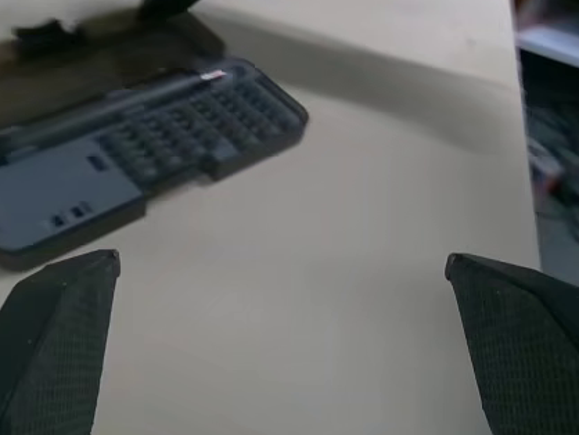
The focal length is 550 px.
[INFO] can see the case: yes
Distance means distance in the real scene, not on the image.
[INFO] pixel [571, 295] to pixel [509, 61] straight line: 428 mm
